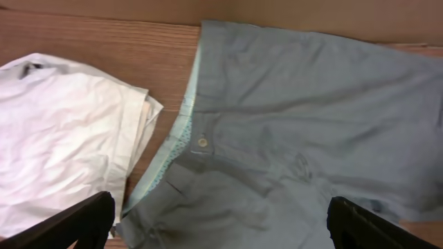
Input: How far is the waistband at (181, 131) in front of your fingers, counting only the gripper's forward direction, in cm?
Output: 27.7
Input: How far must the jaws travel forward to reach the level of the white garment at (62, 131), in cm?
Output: 23.1
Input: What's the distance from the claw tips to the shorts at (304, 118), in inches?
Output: 13.4
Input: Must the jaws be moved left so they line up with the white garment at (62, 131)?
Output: yep
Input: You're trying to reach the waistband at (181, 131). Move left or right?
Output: left
